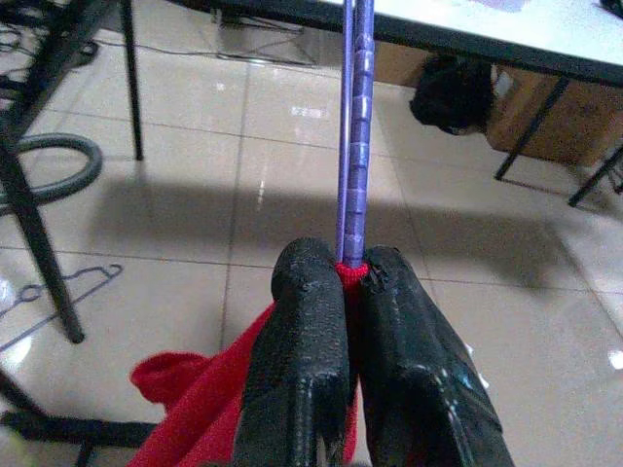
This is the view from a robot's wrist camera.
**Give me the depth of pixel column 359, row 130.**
About 8.2 cm

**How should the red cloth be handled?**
Grip it firmly by a bunched fold and lift it slowly so it doesn't snag on the table legs.

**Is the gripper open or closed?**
Closed, pinching red fabric

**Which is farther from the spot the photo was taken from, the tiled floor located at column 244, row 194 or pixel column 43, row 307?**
The tiled floor located at column 244, row 194

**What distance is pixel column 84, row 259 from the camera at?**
About 93.2 cm

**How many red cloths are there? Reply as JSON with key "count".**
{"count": 1}

